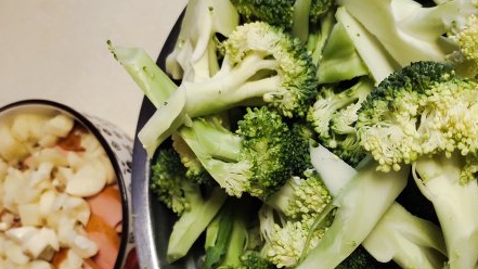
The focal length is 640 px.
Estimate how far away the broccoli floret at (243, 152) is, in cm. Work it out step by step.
Opposite edges: (180, 138), (307, 139)
True size ≈ 5.4 cm
Apparent size = √((307 - 180)² + (139 - 138)²) = 127 px
Distance from the camera = focal length · true size / apparent size = 640 · 5.4 / 127 = 27.2 cm
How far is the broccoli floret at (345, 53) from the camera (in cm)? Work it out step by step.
Opposite edges: (338, 22), (338, 83)
True size ≈ 2.7 cm
Apparent size = 83 - 22 = 61 px
Distance from the camera = focal length · true size / apparent size = 640 · 2.7 / 61 = 28.3 cm
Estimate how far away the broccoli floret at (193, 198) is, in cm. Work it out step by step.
Opposite edges: (224, 192), (167, 260)
True size ≈ 4.1 cm
Apparent size = √((224 - 167)² + (260 - 192)²) = 89 px
Distance from the camera = focal length · true size / apparent size = 640 · 4.1 / 89 = 29.5 cm
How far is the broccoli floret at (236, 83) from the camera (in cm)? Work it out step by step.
Opposite edges: (139, 133), (315, 85)
True size ≈ 7.9 cm
Apparent size = √((315 - 139)² + (133 - 85)²) = 182 px
Distance from the camera = focal length · true size / apparent size = 640 · 7.9 / 182 = 27.8 cm
